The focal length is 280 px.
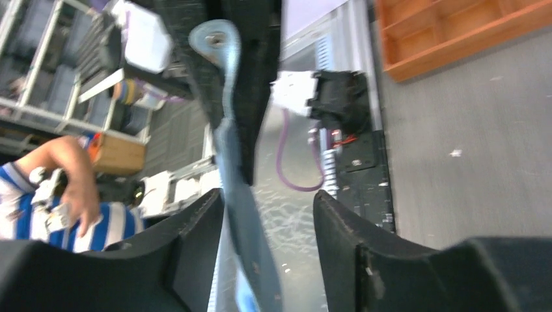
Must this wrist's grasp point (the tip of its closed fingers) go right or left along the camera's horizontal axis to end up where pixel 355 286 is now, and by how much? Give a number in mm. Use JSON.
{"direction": "right", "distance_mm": 26}

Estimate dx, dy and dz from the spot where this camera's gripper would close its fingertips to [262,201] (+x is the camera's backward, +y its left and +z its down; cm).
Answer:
(-53.3, 2.2, 8.4)

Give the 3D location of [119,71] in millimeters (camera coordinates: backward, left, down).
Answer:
(-544, 298, -172)

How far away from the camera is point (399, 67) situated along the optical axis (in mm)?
473

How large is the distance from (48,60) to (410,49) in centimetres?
396.5

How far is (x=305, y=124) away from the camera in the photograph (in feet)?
2.12

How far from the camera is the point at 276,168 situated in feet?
2.22

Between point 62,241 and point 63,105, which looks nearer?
point 62,241

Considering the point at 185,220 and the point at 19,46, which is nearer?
the point at 185,220

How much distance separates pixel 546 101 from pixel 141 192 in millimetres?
1038

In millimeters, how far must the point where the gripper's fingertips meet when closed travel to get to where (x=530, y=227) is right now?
379

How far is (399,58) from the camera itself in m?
0.51

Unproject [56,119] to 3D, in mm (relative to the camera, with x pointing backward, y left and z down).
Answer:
(-3107, 2411, -450)

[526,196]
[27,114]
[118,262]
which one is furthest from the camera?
[27,114]

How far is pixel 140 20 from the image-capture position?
33.5cm

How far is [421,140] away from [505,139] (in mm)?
108

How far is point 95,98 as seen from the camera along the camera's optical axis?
3371 mm

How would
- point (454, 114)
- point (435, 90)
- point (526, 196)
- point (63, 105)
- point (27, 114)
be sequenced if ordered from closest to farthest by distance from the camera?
point (526, 196)
point (454, 114)
point (435, 90)
point (27, 114)
point (63, 105)

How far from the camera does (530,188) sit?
0.35 meters

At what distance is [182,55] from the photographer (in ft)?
0.44

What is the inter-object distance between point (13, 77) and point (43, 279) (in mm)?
4156

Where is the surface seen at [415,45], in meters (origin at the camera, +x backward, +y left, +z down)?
(-0.502, -0.257, -0.206)

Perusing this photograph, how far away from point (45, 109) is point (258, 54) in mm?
3891

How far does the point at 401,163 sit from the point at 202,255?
0.44 m

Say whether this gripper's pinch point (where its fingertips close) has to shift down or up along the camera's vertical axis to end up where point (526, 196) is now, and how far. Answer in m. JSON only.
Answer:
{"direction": "down", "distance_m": 0.029}

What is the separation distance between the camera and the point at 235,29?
13.2cm

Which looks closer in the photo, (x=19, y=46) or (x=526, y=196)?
(x=526, y=196)
